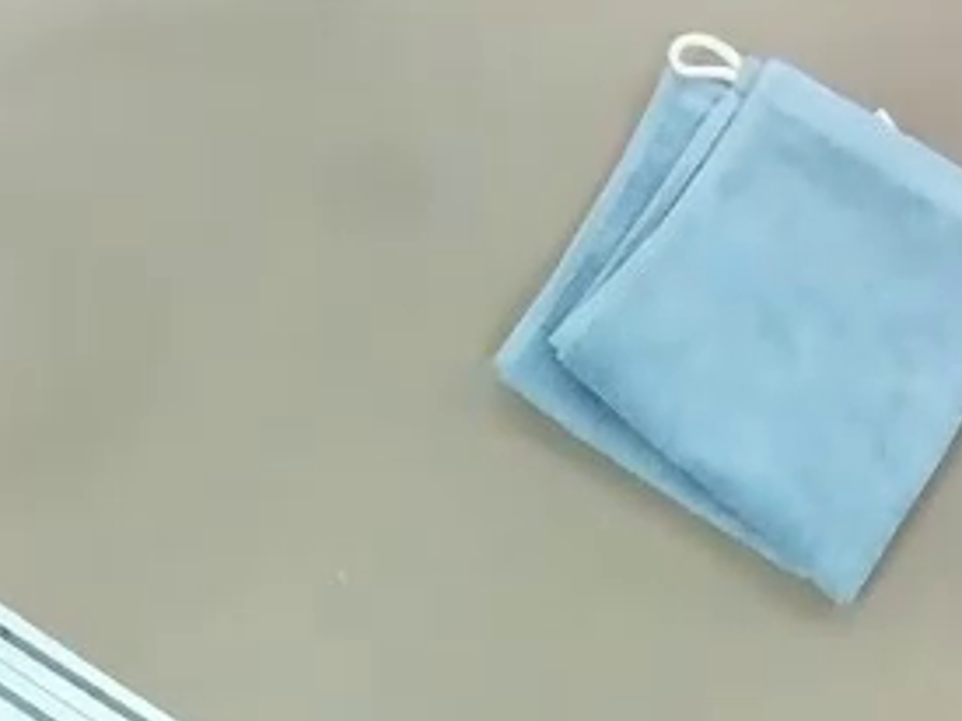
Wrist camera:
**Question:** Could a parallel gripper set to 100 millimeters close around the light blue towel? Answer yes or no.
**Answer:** no

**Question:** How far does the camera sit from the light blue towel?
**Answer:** Looks like 503 millimeters.

